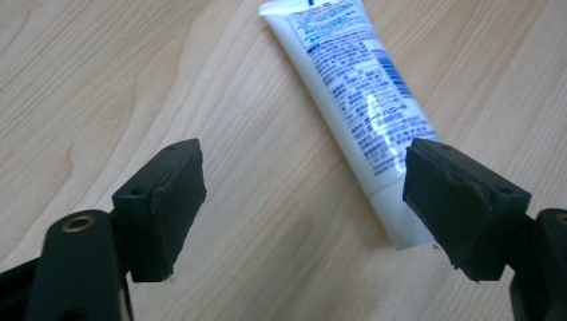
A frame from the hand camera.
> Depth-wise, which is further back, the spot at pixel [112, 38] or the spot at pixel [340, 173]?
the spot at pixel [112, 38]
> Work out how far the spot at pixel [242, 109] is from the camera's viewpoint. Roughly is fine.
~7 in
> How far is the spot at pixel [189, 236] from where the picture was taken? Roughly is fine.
~6 in
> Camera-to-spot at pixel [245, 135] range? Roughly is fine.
~6 in
